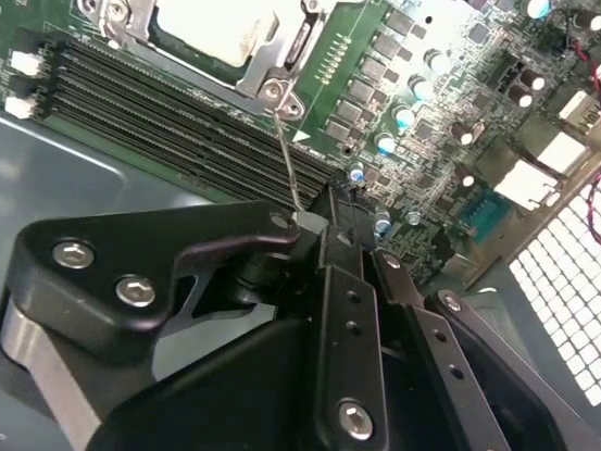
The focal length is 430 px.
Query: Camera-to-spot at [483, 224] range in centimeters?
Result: 21.6 cm
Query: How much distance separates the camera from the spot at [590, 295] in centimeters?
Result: 15.1 cm
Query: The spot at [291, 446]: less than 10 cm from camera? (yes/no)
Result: Yes
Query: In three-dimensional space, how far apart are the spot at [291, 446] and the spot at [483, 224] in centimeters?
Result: 18.4 cm
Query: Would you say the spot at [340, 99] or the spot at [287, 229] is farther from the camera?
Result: The spot at [340, 99]
